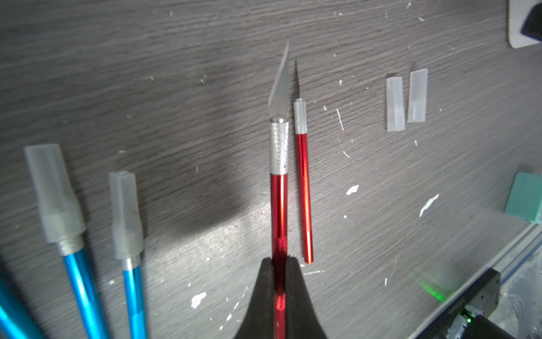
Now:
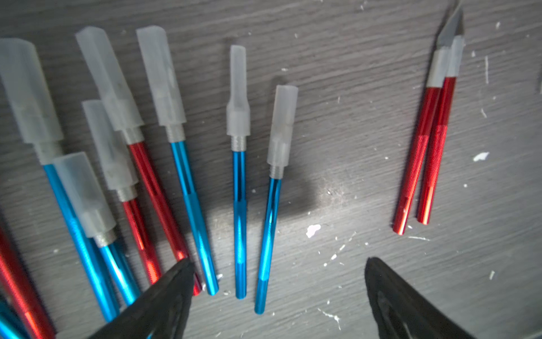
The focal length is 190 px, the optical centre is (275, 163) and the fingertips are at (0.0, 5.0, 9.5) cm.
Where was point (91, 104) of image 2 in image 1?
out of view
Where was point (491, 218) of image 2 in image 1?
[373, 237]
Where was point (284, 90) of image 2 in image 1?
[116, 178]
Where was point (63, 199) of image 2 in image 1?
out of view
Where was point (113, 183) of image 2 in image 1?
out of view
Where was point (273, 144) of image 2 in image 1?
[115, 237]
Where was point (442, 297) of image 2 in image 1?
[348, 315]
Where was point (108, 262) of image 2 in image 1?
out of view
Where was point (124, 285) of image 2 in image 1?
out of view
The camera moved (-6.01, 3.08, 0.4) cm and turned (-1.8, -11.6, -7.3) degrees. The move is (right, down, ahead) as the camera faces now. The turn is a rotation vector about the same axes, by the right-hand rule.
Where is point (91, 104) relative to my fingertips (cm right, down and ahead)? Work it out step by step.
Same point in image 1: out of view, so can't triangulate
Depth ≈ 8.6 cm
Right of the camera ≈ -8.4 cm
Down from the camera ≈ -2.5 cm
From the fingertips = (right, down, depth) − fingertips = (-8.4, -2.5, 8.6) − (0.0, 5.0, 9.5) = (-8.4, -7.5, -0.9) cm
If I closed now, would that point be between the fingertips? no
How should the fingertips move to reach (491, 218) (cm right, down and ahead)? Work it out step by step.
Same point in image 1: (373, 237)
Lens distortion: small
With the camera's turn undone = (373, 237) rotated by (1.8, 11.6, 7.3) degrees = (414, 255)
Parallax in x = 414 − 491 = -77 px
Pixels from centre = 414 − 275 = 139 px
Depth = (focal length × move right − pixels from centre × move ahead) ÷ parallax = (190 × (-6.01) − 139 × 0.4) ÷ (-77) = (-1141.9 − 55.6) ÷ (-77) = -1197.5 ÷ (-77) = 15.6 cm
Right of the camera ≈ 17.8 cm
Down from the camera ≈ 4.3 cm
From the fingertips = (right, down, depth) − fingertips = (17.8, 4.3, 15.6) − (0.0, 5.0, 9.5) = (17.8, -0.7, 6.1) cm
If I closed now, would that point be between the fingertips? no
